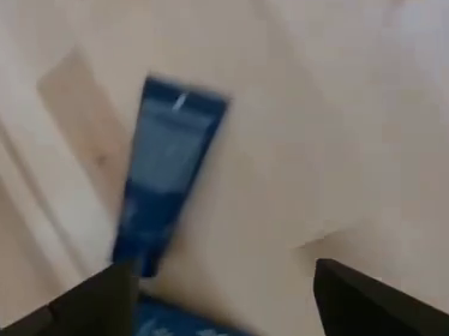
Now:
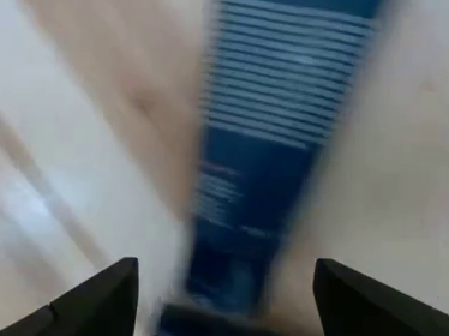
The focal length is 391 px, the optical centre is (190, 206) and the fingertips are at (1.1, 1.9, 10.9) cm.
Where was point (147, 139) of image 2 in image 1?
[101, 180]
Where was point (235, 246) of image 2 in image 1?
[140, 242]
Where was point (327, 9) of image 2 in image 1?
[185, 129]
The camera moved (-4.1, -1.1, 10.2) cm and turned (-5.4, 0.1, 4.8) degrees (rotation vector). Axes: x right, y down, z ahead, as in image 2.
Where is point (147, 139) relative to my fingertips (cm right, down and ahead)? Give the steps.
In image 1: (101, 180)
Lens distortion: small
With the camera's turn undone = (101, 180) rotated by (5.4, -0.1, -4.8) degrees = (96, 150)
Disparity in x = 96 − 147 = -51 px
Pixels from centre = 96 − 190 = -94 px
Depth = (focal length × move right − pixels from centre × move ahead) ÷ disparity = (391 × (-4.1) − (-94) × 10.2) ÷ (-51) = (-1603.1 − (-958.8)) ÷ (-51) = -644.3 ÷ (-51) = 12.6 cm
Right of the camera = (x − centre x) × depth ÷ focal length = (147 − 190) × 12.6 ÷ 391 = -1.4 cm
Down from the camera = (y − centre y) × depth ÷ focal length = (139 − 206) × 12.6 ÷ 391 = -2.2 cm
Offset = (right, down, depth) − fingertips = (-1.4, -2.2, 12.6) − (1.1, 1.9, 10.9) = (-2.5, -4.1, 1.7) cm
Would closing now pinch that exact spot? no
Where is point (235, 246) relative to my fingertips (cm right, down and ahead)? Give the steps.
In image 1: (140, 242)
Lens distortion: small
With the camera's turn undone = (140, 242) rotated by (5.4, -0.1, -4.8) degrees = (141, 209)
Disparity in x = 141 − 235 = -94 px
Pixels from centre = 141 − 190 = -49 px
Depth = (focal length × move right − pixels from centre × move ahead) ÷ disparity = (391 × (-4.1) − (-49) × 10.2) ÷ (-94) = (-1603.1 − (-499.8)) ÷ (-94) = -1103.3 ÷ (-94) = 11.7 cm
Right of the camera = (x − centre x) × depth ÷ focal length = (235 − 190) × 11.7 ÷ 391 = 1.3 cm
Down from the camera = (y − centre y) × depth ÷ focal length = (246 − 206) × 11.7 ÷ 391 = 1.2 cm
Offset = (right, down, depth) − fingertips = (1.3, 1.2, 11.7) − (1.1, 1.9, 10.9) = (0.2, -0.7, 0.8) cm
Would closing now pinch that exact spot? maybe
